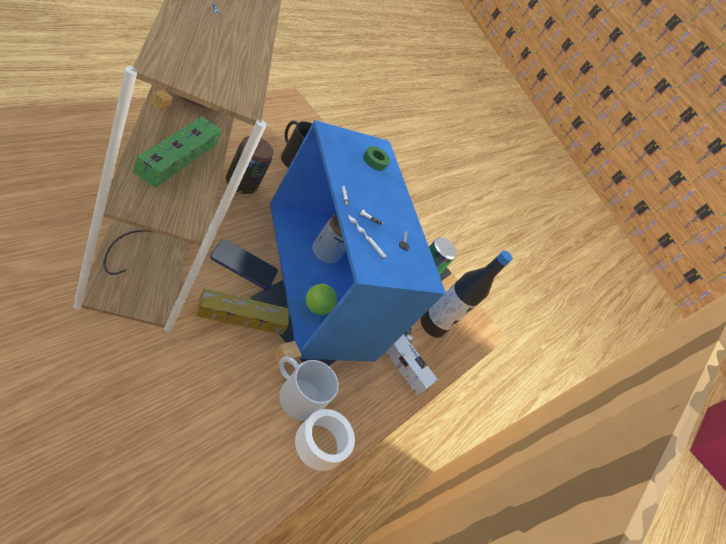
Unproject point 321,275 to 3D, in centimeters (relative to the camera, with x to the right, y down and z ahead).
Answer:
(-10.0, 0.8, 132.7)

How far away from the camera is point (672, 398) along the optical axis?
2.636 ft

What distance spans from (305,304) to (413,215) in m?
0.317

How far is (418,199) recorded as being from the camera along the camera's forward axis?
290.5cm

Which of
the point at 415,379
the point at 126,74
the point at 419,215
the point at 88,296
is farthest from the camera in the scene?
the point at 419,215

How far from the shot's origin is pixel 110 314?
1015mm

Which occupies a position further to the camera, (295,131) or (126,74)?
(295,131)

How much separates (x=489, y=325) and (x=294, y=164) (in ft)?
2.301

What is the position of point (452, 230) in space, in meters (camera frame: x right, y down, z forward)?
(0.471, -0.217, 2.878)

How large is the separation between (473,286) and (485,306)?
140.1 cm

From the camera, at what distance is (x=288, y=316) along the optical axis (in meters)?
1.162

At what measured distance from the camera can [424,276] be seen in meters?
1.072

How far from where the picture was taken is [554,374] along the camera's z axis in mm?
2567

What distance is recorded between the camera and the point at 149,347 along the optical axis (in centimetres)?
101.4

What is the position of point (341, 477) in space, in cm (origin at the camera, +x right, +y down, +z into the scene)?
(-6.8, 65.2, 173.3)

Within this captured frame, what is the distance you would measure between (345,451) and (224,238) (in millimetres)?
546

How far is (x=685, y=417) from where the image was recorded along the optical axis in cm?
71.6

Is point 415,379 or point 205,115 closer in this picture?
point 205,115

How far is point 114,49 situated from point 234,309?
191.1 centimetres

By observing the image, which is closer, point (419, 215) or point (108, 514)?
point (108, 514)

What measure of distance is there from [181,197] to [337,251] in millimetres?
479

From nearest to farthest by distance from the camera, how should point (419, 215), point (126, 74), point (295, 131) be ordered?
point (126, 74) → point (295, 131) → point (419, 215)

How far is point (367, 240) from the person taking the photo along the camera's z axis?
3.439ft
